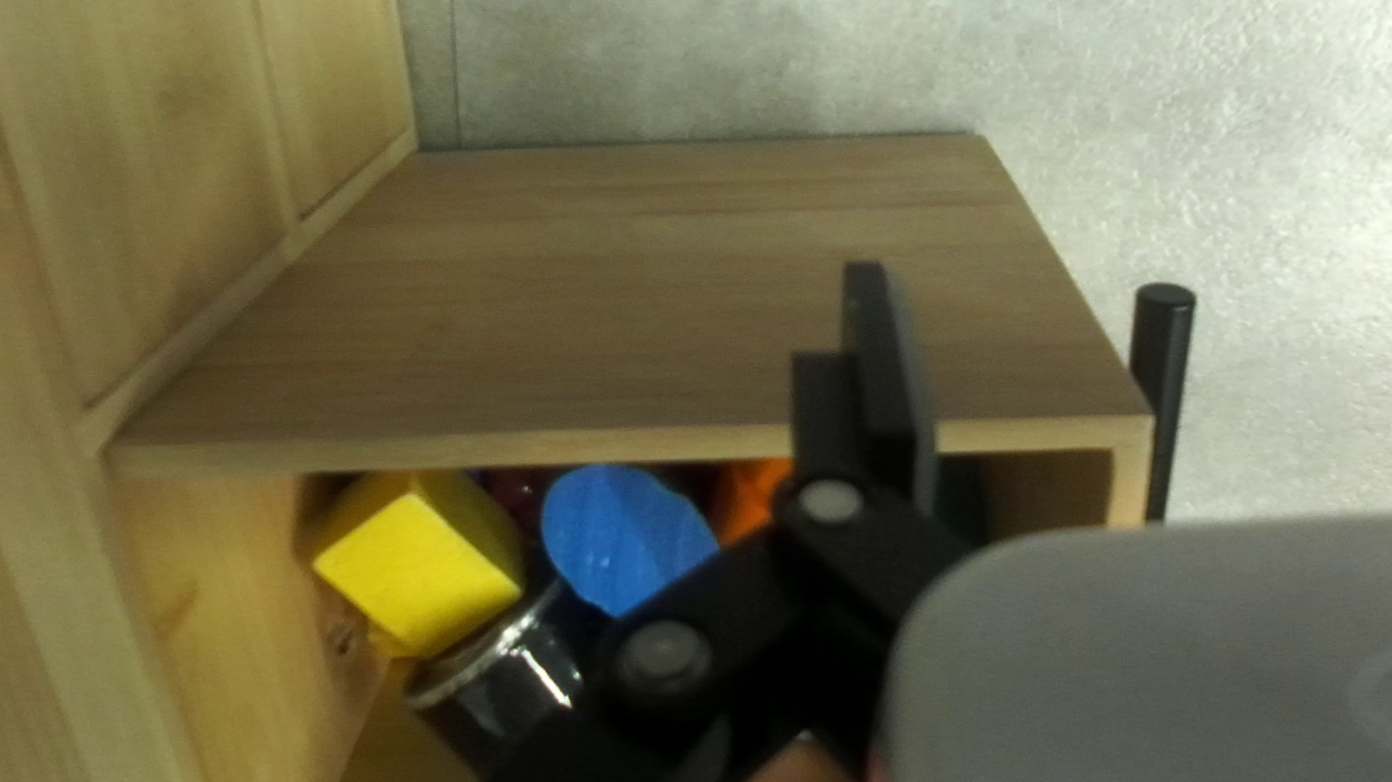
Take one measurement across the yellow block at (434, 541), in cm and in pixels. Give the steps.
Physical span ≈ 3.9 cm
Edges: (358, 607), (488, 496)
Span in the image = √((488 - 358)² + (607 - 496)²) = 171 px
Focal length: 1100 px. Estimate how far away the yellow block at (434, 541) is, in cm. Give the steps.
Distance from the camera = focal length × physical span / span in the image = 1100 × 3.9 / 171 = 25.1 cm
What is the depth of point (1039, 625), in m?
0.08
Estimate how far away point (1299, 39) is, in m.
0.29
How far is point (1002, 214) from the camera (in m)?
0.24
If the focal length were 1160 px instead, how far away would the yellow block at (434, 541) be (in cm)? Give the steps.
Distance from the camera = focal length × physical span / span in the image = 1160 × 3.9 / 171 = 26.5 cm
